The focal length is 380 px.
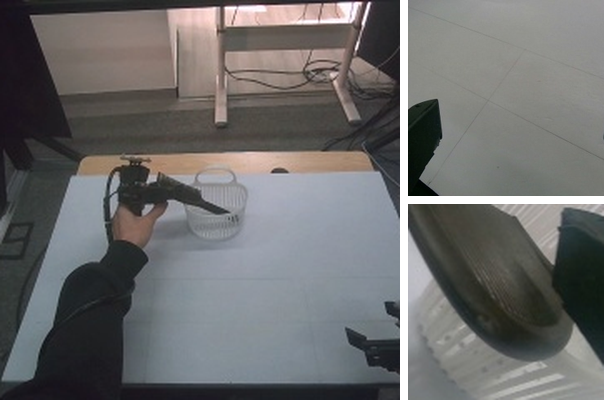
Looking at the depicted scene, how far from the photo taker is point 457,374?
0.19 meters

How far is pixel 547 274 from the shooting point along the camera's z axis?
0.451 feet

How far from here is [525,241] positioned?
5.41 inches

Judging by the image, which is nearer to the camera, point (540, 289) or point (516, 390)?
point (540, 289)

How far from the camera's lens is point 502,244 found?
10.1cm

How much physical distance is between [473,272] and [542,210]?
5.10 inches

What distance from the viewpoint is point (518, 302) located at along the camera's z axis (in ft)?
0.26

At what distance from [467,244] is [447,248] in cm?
1.1

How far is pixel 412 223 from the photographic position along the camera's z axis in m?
0.06

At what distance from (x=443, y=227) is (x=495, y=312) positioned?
0.68 inches

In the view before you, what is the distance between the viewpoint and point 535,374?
0.14 meters

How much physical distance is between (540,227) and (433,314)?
0.08 m

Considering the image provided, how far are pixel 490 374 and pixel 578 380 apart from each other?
1.75 inches

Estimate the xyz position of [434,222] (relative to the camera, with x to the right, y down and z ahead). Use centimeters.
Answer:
(-1.2, -1.4, 6.2)

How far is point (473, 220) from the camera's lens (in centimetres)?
8.8

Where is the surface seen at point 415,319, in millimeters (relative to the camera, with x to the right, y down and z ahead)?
(-50, 10, 204)

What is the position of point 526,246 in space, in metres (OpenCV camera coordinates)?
(0.007, -0.020, 0.135)

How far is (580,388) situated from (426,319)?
7.9 cm

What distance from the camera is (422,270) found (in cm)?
21.8
